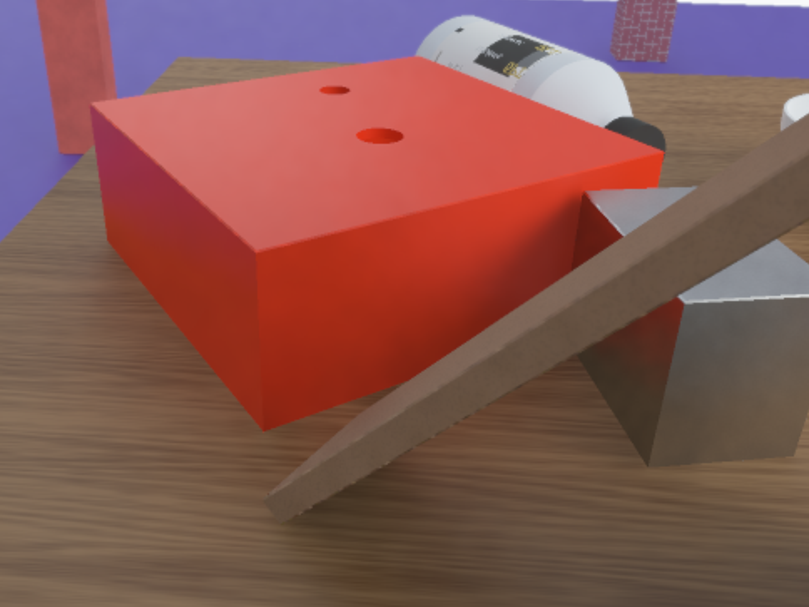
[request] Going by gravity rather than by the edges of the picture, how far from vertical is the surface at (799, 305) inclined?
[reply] ~2°.
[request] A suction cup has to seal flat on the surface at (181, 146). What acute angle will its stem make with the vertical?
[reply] ~0°.
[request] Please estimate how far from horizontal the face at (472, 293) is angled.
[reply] ~90°.
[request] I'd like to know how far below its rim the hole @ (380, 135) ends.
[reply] ~0.4 centimeters.
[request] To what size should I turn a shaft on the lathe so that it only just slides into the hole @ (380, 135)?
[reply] ~1.7 centimeters.
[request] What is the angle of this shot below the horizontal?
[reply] ~30°.
